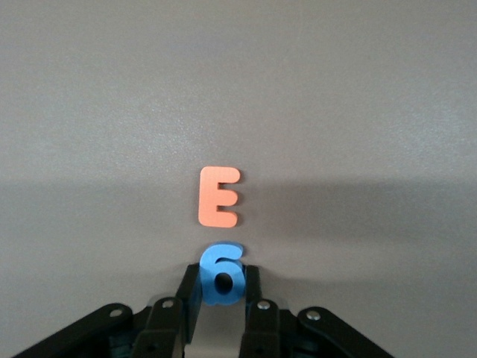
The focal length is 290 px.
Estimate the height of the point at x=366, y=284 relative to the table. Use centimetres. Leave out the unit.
0.0

